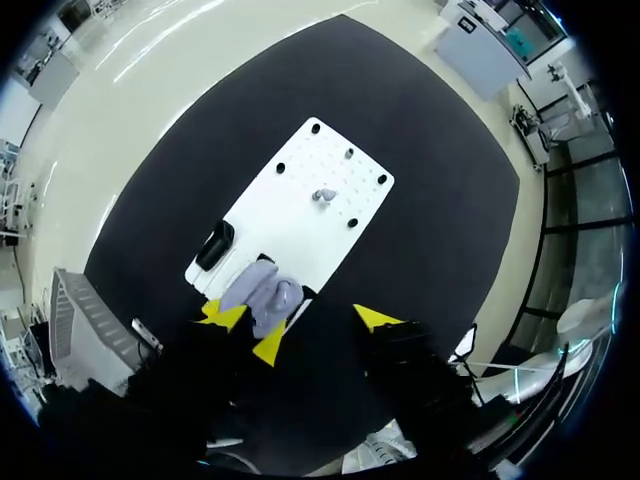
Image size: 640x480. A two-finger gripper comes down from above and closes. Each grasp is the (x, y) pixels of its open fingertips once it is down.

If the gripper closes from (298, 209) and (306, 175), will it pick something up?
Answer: No

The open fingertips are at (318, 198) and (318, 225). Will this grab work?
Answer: No

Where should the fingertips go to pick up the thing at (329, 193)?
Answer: [[321, 211], [323, 185]]

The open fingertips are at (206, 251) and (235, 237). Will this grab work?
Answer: No

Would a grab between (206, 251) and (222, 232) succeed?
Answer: No

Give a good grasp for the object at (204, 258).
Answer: [[205, 235], [234, 258]]

